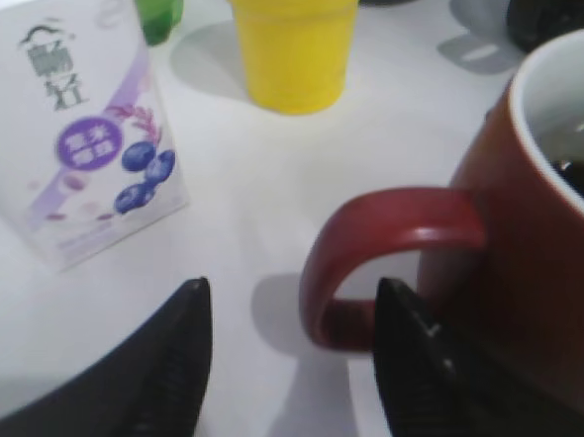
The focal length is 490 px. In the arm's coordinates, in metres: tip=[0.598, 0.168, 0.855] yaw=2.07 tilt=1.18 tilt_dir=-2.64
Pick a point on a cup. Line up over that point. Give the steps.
Cup: pixel (505, 238)
Where the gripper would land: (291, 326)
Offset right in the image ≈ 0.041 m
Offset up in the image ≈ -0.001 m
Image right, in the arm's axes = (cos(yaw), sin(yaw)) = (cos(2.07), sin(2.07)) = (-0.479, 0.878)
Image up, in the arm's axes = (-sin(yaw), cos(yaw)) = (-0.878, -0.479)
Move = offset right · image right + offset up · image up = 0.041 · (-0.479, 0.878) + (-0.001) · (-0.878, -0.479) = (-0.019, 0.036) m
Goal = tip + move = (0.598, 0.168) + (-0.019, 0.036) = (0.579, 0.204) m
Length of the move = √((-0.019)² + 0.036²) = 0.041 m
Lined up before moving (within 0.02 m)? 0.041 ≥ 0.02, so no
